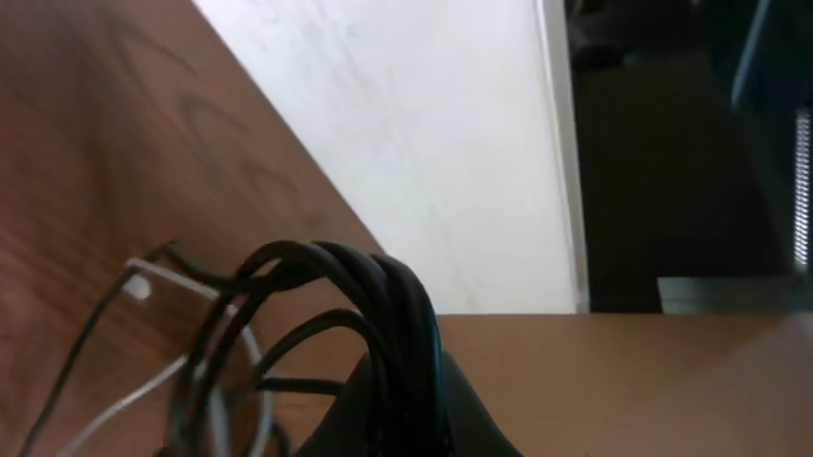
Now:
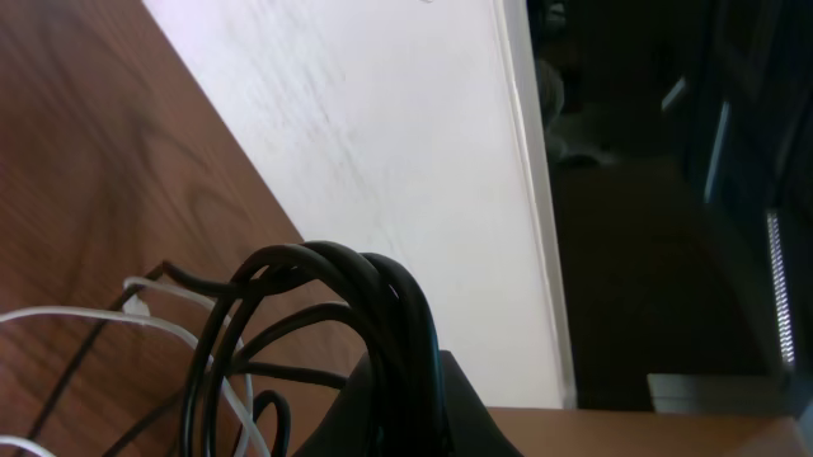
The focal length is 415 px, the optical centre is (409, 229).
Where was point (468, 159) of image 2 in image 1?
[480, 50]
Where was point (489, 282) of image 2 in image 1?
[503, 189]
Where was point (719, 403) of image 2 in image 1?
[730, 303]
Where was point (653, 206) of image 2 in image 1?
[675, 108]
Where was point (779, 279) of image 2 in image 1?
[804, 181]
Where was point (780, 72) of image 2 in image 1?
out of view
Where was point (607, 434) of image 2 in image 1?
[617, 335]
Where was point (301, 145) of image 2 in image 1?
[297, 45]
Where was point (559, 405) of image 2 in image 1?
[572, 310]
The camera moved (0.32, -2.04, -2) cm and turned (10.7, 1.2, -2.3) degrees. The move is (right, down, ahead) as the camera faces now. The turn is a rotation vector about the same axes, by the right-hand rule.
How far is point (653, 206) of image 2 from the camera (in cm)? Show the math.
In image 1: (675, 108)
Lens distortion: small
Corrected for the turn = (675, 108) rotated by (-10.7, -1.2, 2.3) degrees = (657, 200)
Parallax in y = 200 - 206 = -6 px, too small to triangulate
Estimated depth: about 129.1 cm
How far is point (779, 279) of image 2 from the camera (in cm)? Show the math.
In image 1: (804, 181)
Lens distortion: small
Corrected for the turn = (804, 181) rotated by (-10.7, -1.2, 2.3) degrees = (788, 274)
Parallax in x = 788 - 779 = 9 px, too small to triangulate
Estimated depth: about 117.5 cm
